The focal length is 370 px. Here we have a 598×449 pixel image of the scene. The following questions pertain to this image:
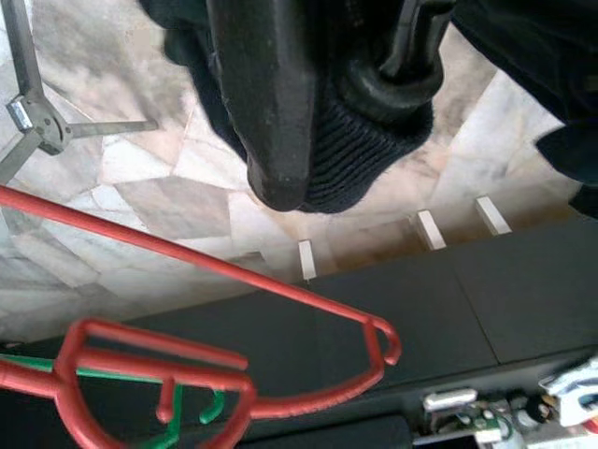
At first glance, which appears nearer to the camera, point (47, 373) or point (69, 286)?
point (47, 373)

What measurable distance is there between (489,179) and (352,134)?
47.71 inches

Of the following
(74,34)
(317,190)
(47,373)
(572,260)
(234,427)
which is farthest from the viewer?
(572,260)

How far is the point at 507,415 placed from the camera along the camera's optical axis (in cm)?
98.1

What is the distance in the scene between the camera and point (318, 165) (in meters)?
0.07

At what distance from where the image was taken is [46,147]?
49.4 centimetres

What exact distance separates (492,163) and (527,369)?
58.1cm

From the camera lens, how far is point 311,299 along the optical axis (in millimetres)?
251

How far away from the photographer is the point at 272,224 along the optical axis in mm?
1160

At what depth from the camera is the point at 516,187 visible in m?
1.18

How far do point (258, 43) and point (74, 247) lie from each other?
125.2 centimetres

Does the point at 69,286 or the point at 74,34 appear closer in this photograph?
the point at 74,34

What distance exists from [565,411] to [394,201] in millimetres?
675

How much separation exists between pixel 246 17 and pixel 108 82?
33.71 inches

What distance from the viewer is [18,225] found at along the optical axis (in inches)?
40.88

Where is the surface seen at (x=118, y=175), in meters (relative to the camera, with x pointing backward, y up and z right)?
(-0.955, 0.141, -0.457)

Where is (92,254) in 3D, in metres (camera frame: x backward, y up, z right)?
(-1.158, -0.074, -0.632)

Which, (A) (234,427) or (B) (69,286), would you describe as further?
(B) (69,286)

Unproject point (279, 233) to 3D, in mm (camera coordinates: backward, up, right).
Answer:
(-1195, -8, -57)

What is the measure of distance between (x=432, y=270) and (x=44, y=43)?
38.38 inches

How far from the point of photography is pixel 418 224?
1233mm

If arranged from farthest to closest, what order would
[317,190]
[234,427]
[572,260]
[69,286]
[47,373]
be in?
[69,286] > [572,260] > [234,427] > [47,373] > [317,190]

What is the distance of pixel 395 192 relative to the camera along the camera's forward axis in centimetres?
112.5
